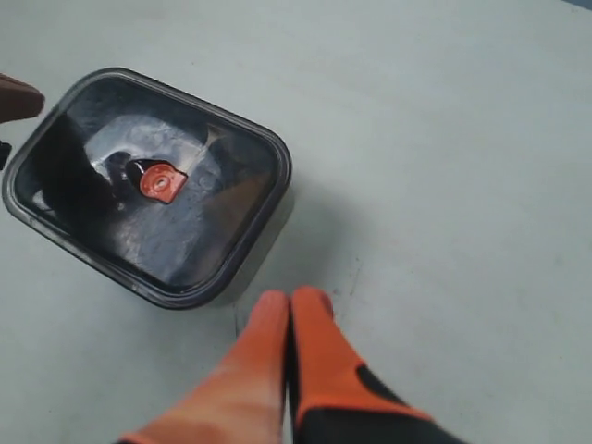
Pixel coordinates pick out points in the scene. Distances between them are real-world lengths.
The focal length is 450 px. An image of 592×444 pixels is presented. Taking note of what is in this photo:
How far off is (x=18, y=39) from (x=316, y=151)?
17.25 inches

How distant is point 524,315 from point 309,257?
0.534 feet

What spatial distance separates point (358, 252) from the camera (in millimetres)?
370

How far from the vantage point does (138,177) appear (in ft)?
1.194

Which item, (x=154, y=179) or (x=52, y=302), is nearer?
(x=154, y=179)

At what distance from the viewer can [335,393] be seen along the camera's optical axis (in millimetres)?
72

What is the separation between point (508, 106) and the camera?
39.0cm

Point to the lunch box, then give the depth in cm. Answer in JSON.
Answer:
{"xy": [269, 240], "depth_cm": 39.2}

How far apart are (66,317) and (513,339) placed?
1.201 feet

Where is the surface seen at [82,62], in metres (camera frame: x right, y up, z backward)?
(-0.248, 0.163, -0.538)

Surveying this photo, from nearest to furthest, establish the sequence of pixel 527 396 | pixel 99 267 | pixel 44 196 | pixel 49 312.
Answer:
pixel 527 396, pixel 99 267, pixel 44 196, pixel 49 312

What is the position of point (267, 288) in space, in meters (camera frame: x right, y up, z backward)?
(-0.022, -0.071, -0.376)

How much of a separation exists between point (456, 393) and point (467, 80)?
262mm

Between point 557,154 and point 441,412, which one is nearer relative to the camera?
point 441,412

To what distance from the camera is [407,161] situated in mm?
392

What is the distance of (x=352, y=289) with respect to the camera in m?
0.359

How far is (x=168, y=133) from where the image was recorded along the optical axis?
37.4 centimetres

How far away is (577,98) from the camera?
1.244ft
